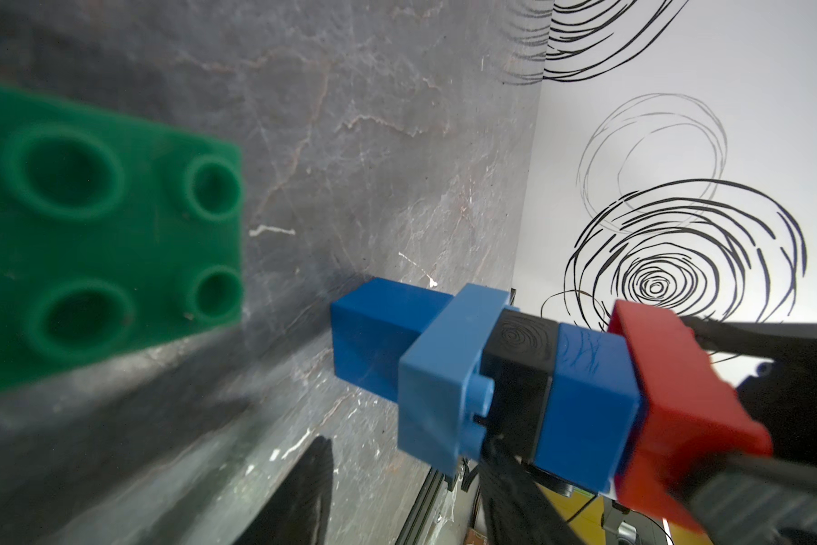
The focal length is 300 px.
<question>From the tips of the fingers, how far is it to the light blue brick at pixel (443, 378)?
1) 32 mm 2) 15 mm 3) 7 mm</question>
<answer>1) 32 mm</answer>
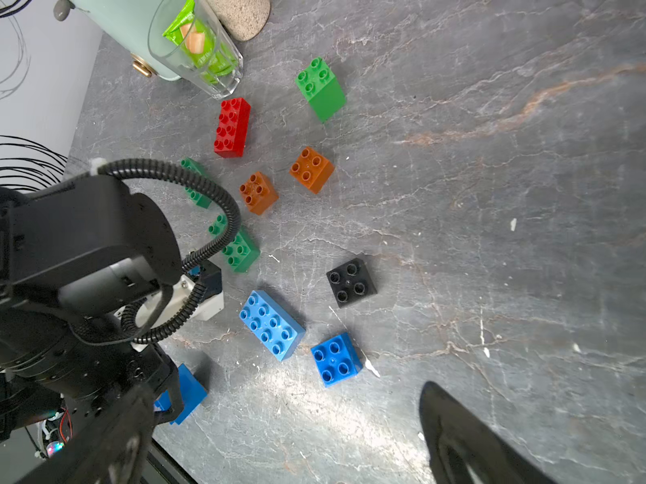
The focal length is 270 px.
<question>From the tips of the fingers, how far is it to the light blue oblong brick at pixel (271, 325)?
1) 168 mm 2) 708 mm 3) 438 mm 4) 271 mm</question>
<answer>1) 168 mm</answer>
